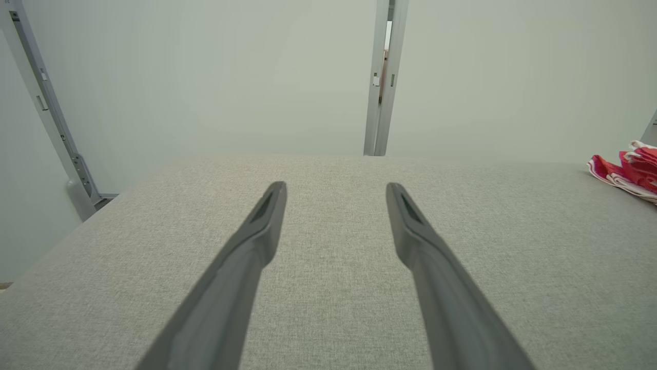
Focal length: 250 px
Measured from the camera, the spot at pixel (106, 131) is 80.6 cm away.
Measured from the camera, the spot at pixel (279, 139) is 82.9 cm away.
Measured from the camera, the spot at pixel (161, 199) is 37.3 cm away.
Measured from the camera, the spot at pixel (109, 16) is 64.8 cm away.
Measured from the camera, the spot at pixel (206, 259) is 26.8 cm away.
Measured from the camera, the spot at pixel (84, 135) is 81.1 cm away.
